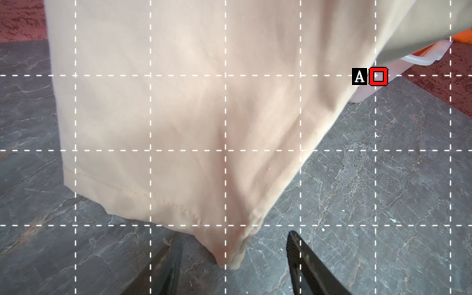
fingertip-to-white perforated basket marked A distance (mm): 320
